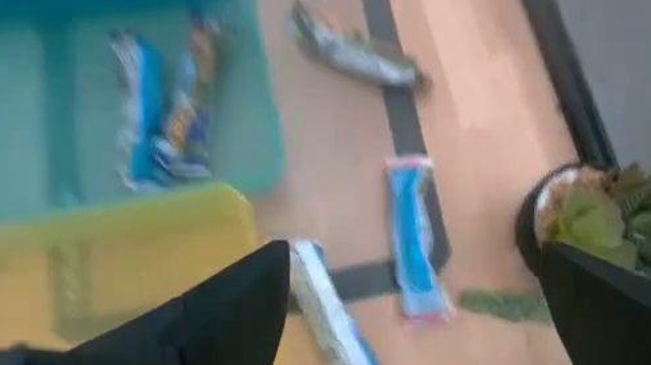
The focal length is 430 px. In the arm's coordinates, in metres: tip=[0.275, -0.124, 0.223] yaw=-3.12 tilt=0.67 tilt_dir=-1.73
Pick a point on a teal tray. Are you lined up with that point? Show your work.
Teal tray: at (31, 78)
Going straight down, the gripper lands at: (343, 302)
Offset right in the picture: about -0.255 m
Offset up in the picture: about 0.172 m
Picture right, in the arm's axes = (cos(yaw), sin(yaw)) = (cos(-3.12), sin(-3.12)) = (-1.000, -0.022)
Picture up, in the arm's axes = (-sin(yaw), cos(yaw)) = (0.022, -1.000)
Move = offset right * picture right + offset up * picture up = -0.255 * (-1.000, -0.022) + 0.172 * (0.022, -1.000) = (0.259, -0.166) m
Goal = tip + move = (0.275, -0.124) + (0.259, -0.166) = (0.534, -0.290) m
Length of the move = sqrt(0.259^2 + (-0.166)^2) = 0.308 m
Lined up (within 0.02 m)? 0.308 >= 0.02, so no
